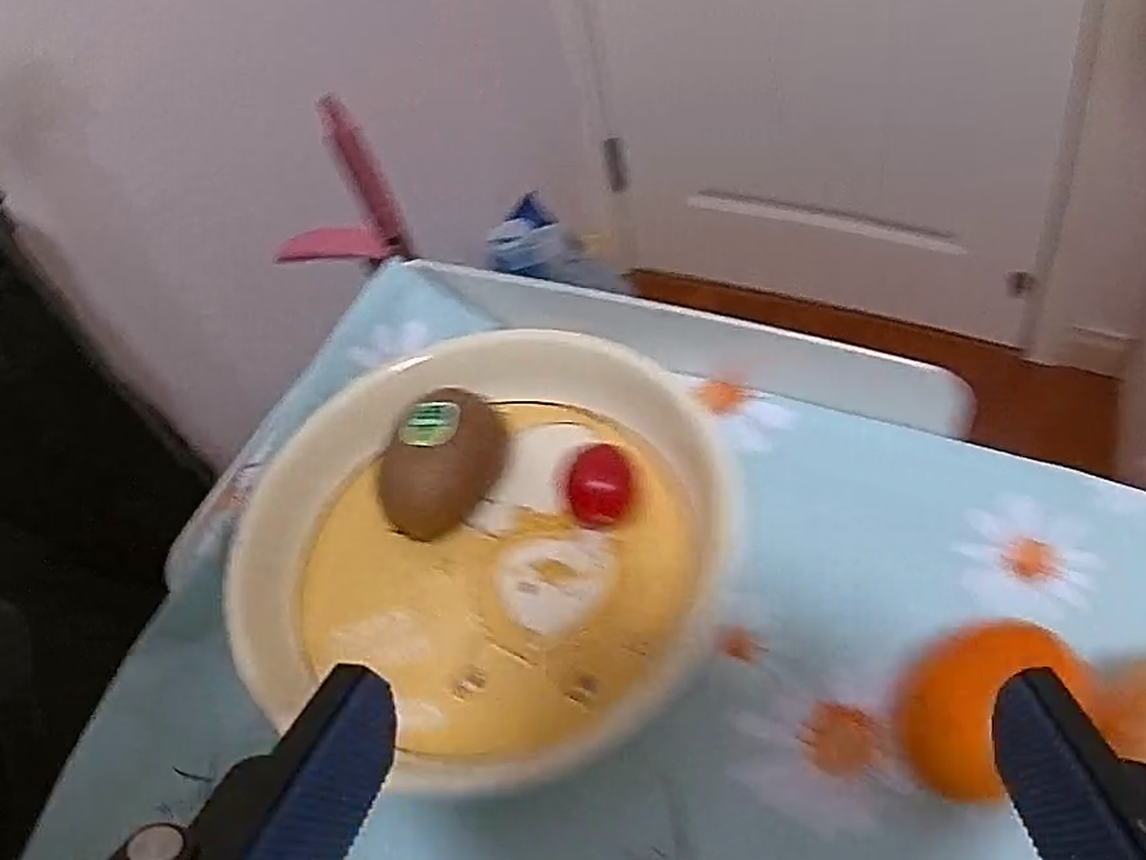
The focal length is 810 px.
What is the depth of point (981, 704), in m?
0.214
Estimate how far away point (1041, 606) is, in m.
0.276
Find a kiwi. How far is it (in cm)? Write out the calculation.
Position in the image: (447, 449)
Endpoints: (386, 517), (490, 404)
Apparent size = √((490 - 386)² + (517 - 404)²) = 154 px
Actual size ≈ 6.1 cm
Depth = focal length · actual size / apparent size = 810 · 6.1 / 154 = 32.1 cm
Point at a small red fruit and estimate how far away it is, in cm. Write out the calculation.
Position in the image: (601, 479)
Endpoints: (599, 443), (599, 527)
Apparent size = 527 - 443 = 84 px
Actual size ≈ 3.1 cm
Depth = focal length · actual size / apparent size = 810 · 3.1 / 84 = 29.9 cm
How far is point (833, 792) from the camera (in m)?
0.246
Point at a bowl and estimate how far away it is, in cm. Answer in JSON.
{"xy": [542, 366], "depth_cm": 34.3}
